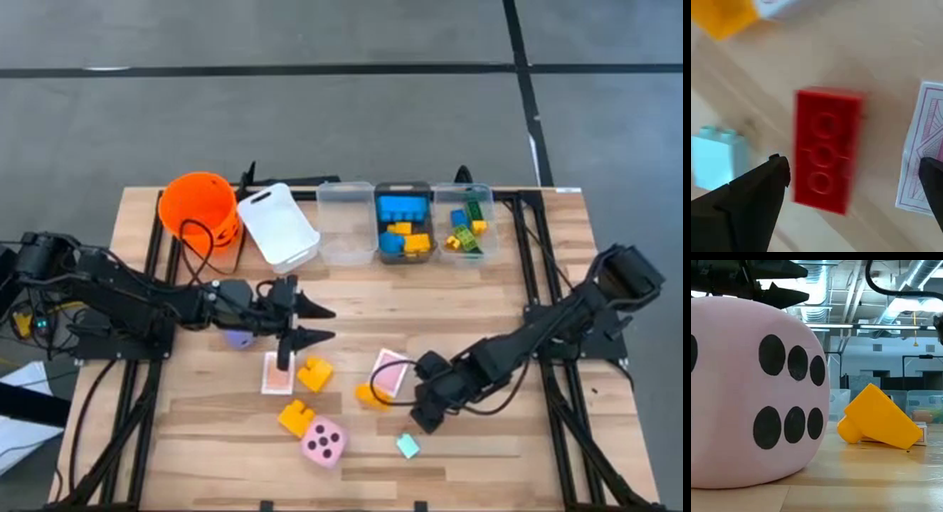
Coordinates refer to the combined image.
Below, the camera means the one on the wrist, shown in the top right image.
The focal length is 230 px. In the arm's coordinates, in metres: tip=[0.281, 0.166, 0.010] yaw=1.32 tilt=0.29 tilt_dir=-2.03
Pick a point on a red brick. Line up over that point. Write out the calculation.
Red brick: at (825, 157)
Going straight down, the gripper lands at: (863, 147)
Offset right in the image ≈ -0.016 m
Offset up in the image ≈ 0.000 m
Image right, in the arm's axes = (cos(yaw), sin(yaw)) = (cos(1.32), sin(1.32)) = (0.248, 0.969)
Image up, in the arm's axes = (-sin(yaw), cos(yaw)) = (-0.969, 0.248)
Move = offset right * image right + offset up * image up = -0.016 * (0.248, 0.969) + 0.000 * (-0.969, 0.248) = (-0.004, -0.016) m
Goal = tip + move = (0.281, 0.166) + (-0.004, -0.016) = (0.277, 0.150) m
Length of the move = sqrt((-0.004)^2 + (-0.016)^2) = 0.016 m
Lined up before moving (within 0.02 m)? 0.016 < 0.02, so yes
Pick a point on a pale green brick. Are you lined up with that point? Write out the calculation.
Pale green brick: at (715, 161)
Going straight down, the gripper lands at: (863, 147)
Offset right in the image ≈ -0.090 m
Offset up in the image ≈ -0.014 m
Image right, in the arm's axes = (cos(yaw), sin(yaw)) = (cos(1.32), sin(1.32)) = (0.248, 0.969)
Image up, in the arm's axes = (-sin(yaw), cos(yaw)) = (-0.969, 0.248)
Move = offset right * image right + offset up * image up = -0.090 * (0.248, 0.969) + (-0.014) * (-0.969, 0.248) = (-0.009, -0.091) m
Goal = tip + move = (0.281, 0.166) + (-0.009, -0.091) = (0.272, 0.075) m
Length of the move = sqrt((-0.009)^2 + (-0.091)^2) = 0.091 m
Lined up (within 0.02 m)? 0.091 >= 0.02, so no
